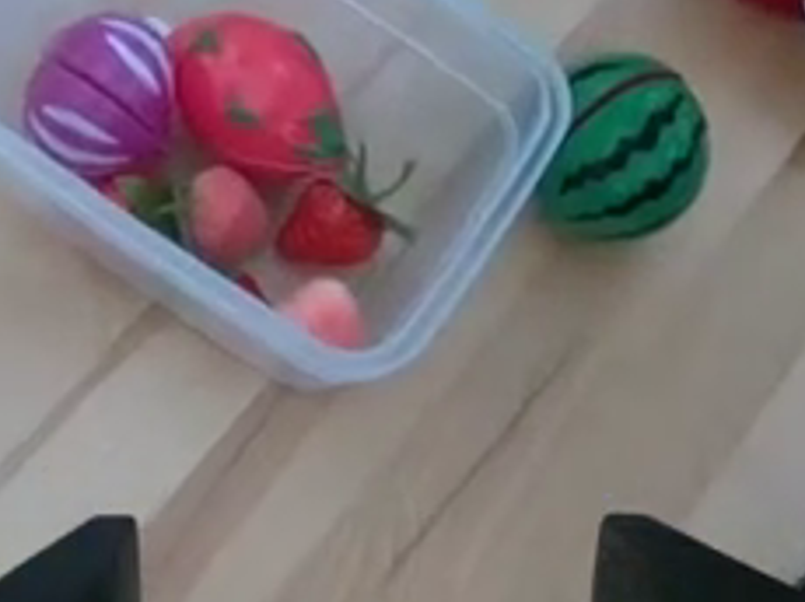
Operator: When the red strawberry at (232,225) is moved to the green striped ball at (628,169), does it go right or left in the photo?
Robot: Right
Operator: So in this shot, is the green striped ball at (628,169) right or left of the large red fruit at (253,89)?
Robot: Right
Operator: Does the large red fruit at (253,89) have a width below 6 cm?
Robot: Yes
